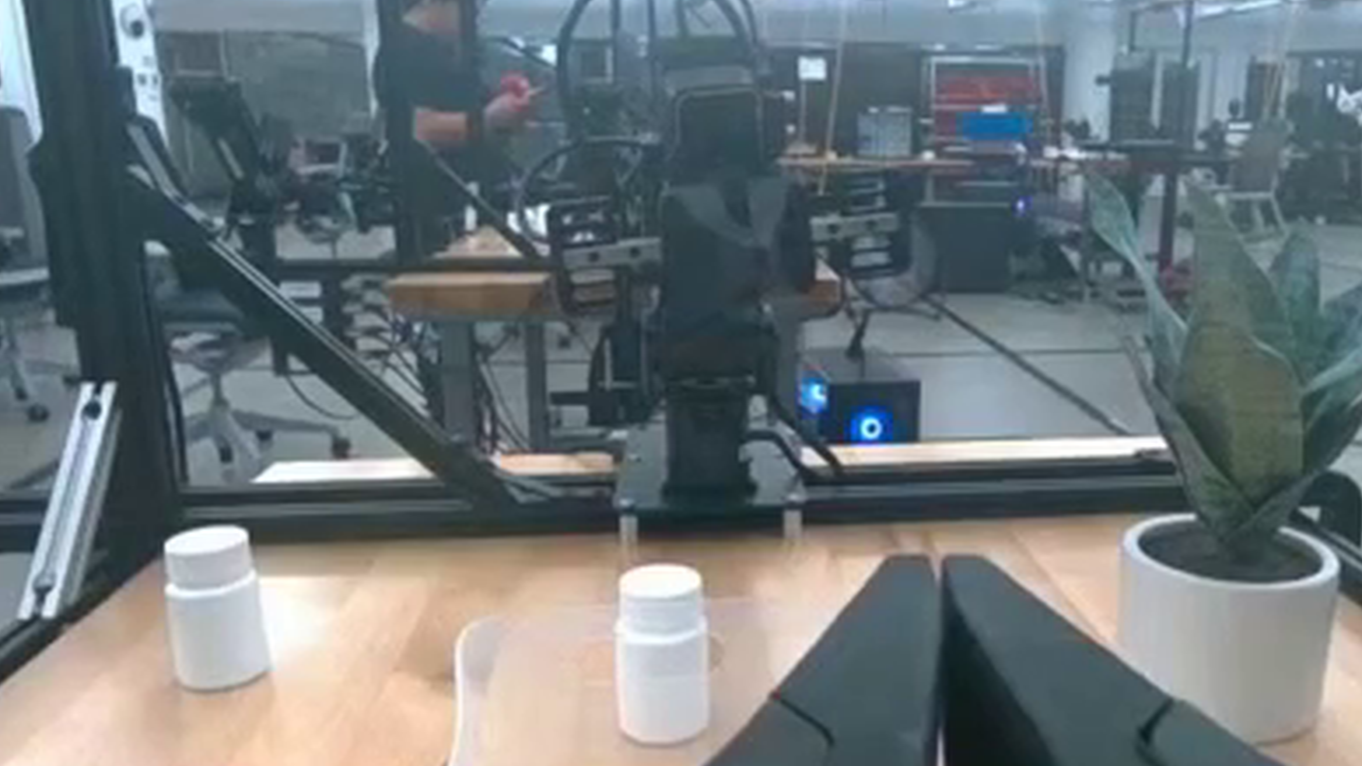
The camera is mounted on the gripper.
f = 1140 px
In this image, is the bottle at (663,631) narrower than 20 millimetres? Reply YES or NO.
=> NO
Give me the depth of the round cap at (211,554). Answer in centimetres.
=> roughly 52 centimetres
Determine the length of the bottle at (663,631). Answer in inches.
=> roughly 3 inches
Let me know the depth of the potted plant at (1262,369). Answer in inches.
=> roughly 17 inches
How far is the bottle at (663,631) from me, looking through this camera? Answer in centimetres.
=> roughly 48 centimetres
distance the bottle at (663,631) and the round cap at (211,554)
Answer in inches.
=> roughly 9 inches
